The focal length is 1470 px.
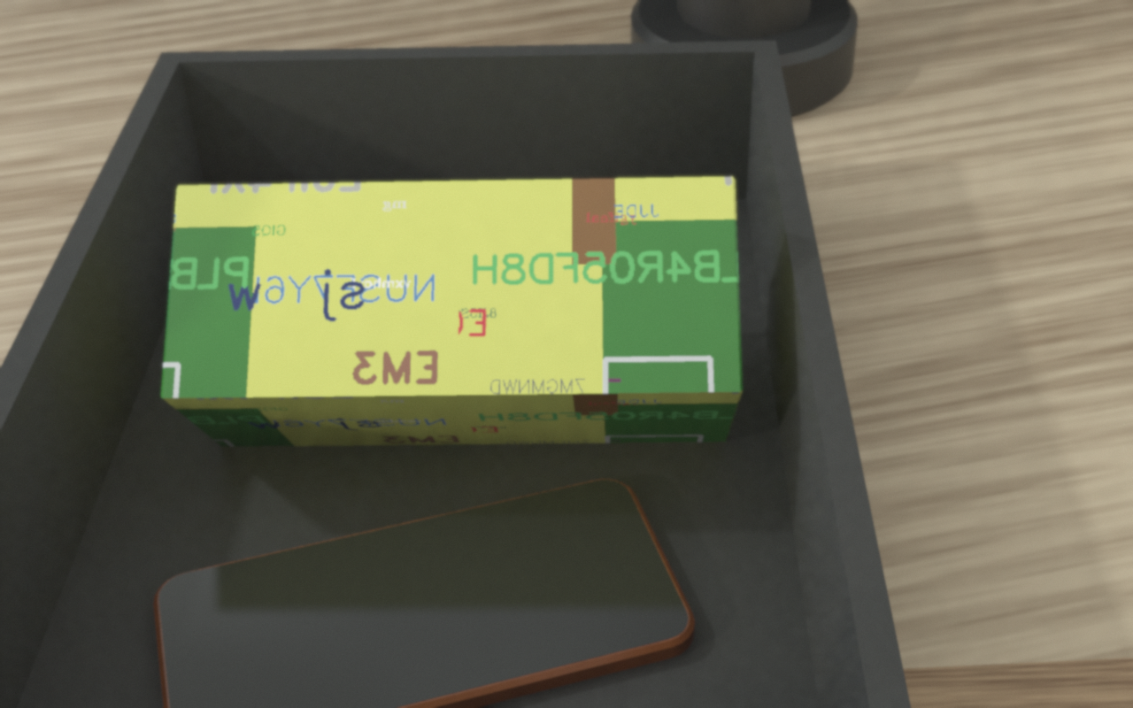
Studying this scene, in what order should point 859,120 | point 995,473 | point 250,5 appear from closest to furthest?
point 995,473 < point 859,120 < point 250,5

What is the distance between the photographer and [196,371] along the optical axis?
469 millimetres

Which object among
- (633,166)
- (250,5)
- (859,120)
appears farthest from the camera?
(250,5)

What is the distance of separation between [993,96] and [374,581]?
42.5 centimetres

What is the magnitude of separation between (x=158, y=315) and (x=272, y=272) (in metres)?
0.129

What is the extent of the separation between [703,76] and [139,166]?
0.760 feet

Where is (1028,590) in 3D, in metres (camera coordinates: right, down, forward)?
(0.148, 0.076, 0.473)

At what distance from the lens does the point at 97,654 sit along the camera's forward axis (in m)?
0.460

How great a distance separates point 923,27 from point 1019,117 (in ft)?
0.335

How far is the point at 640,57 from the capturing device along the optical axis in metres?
0.612

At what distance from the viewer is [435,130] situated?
25.04 inches

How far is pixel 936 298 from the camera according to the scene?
59.8 centimetres

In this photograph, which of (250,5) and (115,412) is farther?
(250,5)

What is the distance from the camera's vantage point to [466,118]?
24.88 inches

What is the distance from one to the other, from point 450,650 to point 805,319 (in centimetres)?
15.1

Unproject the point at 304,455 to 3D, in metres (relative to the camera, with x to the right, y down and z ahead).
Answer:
(-0.094, 0.036, 0.530)

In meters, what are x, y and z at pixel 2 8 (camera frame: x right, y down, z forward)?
(-0.323, -0.198, 0.843)

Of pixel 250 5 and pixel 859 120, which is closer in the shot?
pixel 859 120

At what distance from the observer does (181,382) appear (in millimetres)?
468

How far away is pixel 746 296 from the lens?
59.8cm

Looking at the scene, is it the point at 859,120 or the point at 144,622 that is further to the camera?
the point at 859,120

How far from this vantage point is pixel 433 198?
0.482m
